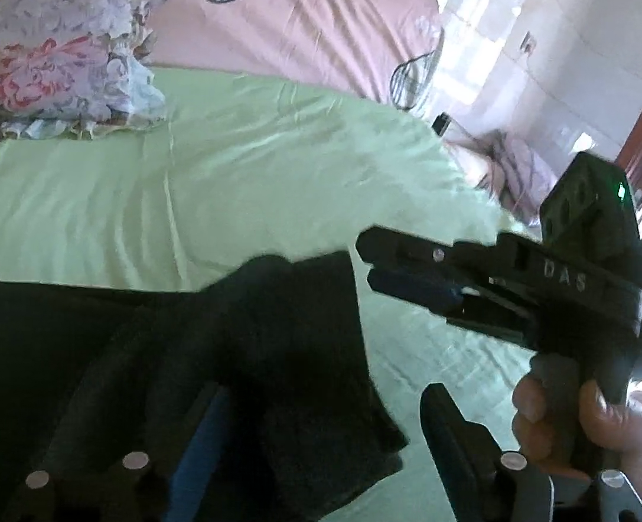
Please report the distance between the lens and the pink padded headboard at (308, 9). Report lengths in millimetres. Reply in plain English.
Along the camera's viewing axis, the pink padded headboard at (308, 9) is 583 millimetres out.
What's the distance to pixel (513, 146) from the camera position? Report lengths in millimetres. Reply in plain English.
Pixel (513, 146) has a depth from the camera of 1382 millimetres.
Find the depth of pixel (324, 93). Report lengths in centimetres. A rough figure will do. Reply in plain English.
Pixel (324, 93) sits 67 centimetres from the camera.
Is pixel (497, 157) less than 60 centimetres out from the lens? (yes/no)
No.
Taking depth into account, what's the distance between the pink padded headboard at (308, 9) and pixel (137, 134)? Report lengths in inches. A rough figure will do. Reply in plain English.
Straight-line distance, the pink padded headboard at (308, 9) to pixel (137, 134): 17 inches.
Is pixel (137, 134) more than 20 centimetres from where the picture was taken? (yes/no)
Yes.
